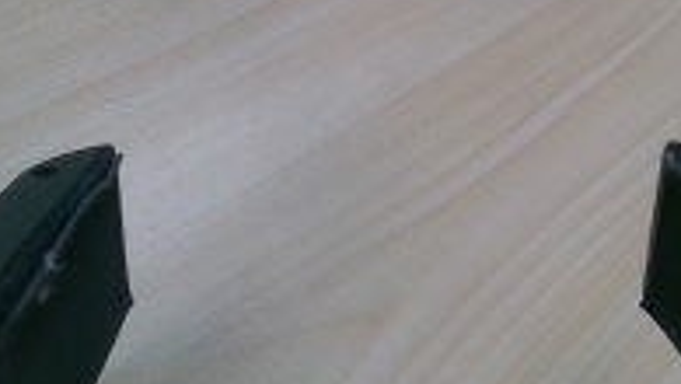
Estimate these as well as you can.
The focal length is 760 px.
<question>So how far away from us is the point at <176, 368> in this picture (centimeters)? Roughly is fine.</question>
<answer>approximately 14 centimetres</answer>
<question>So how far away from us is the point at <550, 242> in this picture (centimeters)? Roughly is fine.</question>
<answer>approximately 18 centimetres</answer>
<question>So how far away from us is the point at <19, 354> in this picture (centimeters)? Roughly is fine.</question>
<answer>approximately 7 centimetres</answer>
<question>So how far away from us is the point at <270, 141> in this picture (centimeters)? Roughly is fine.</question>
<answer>approximately 17 centimetres</answer>
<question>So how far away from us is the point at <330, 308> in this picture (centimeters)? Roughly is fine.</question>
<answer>approximately 15 centimetres</answer>
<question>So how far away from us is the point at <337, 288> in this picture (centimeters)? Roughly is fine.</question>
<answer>approximately 16 centimetres</answer>
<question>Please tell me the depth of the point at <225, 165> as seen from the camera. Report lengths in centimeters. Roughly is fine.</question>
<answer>approximately 16 centimetres</answer>
